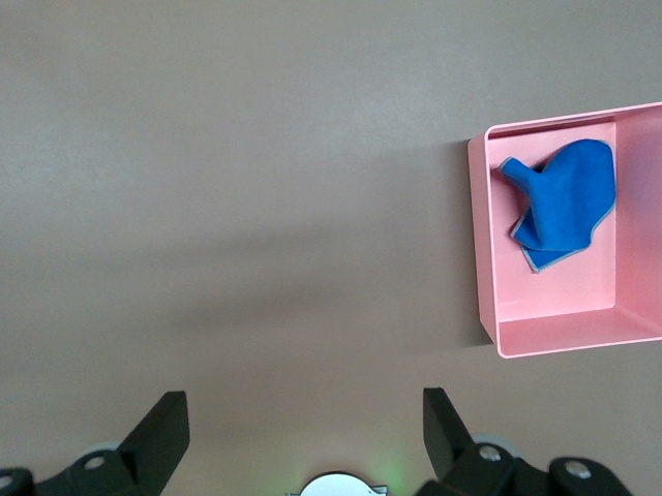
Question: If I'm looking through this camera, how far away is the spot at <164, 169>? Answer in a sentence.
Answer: The camera is 618 mm from the spot at <164, 169>.

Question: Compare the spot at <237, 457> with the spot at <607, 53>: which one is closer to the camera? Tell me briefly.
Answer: The spot at <607, 53>, it seems.

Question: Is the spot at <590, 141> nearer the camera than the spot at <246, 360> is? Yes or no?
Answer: Yes

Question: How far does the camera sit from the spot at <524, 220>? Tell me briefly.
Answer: Estimated at 599 mm.

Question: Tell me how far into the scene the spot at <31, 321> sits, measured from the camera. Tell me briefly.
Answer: Around 674 mm.

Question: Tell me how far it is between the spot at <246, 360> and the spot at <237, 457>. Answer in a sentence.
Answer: It comes to 195 mm.

